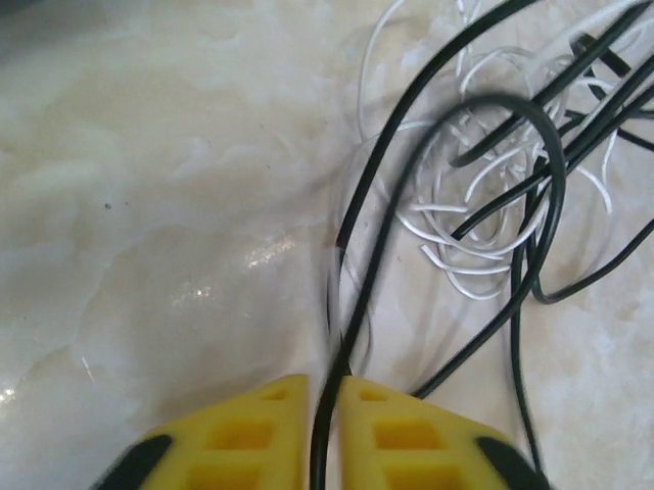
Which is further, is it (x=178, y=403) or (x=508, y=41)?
(x=508, y=41)

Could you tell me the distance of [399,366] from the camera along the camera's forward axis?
4.58 inches

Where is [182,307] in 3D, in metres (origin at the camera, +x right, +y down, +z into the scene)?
(-0.031, 0.014, 0.091)

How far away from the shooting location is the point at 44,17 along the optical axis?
0.087m

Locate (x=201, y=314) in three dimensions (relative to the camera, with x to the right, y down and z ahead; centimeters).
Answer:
(-2.7, 1.5, 9.3)

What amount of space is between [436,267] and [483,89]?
0.258ft

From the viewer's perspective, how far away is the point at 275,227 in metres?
0.105

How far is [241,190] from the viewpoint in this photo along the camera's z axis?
102 mm

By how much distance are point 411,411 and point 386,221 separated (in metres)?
0.063

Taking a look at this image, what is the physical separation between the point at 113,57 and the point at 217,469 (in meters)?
0.090

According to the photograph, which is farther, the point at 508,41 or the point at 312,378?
the point at 508,41

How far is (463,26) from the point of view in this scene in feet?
0.515

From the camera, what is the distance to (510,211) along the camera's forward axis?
0.496ft

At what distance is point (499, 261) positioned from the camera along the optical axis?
0.145 meters

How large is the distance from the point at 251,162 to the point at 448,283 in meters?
0.073

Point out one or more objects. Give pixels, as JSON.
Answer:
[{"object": "black cable", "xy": [359, 308]}]

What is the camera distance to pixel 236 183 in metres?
0.102
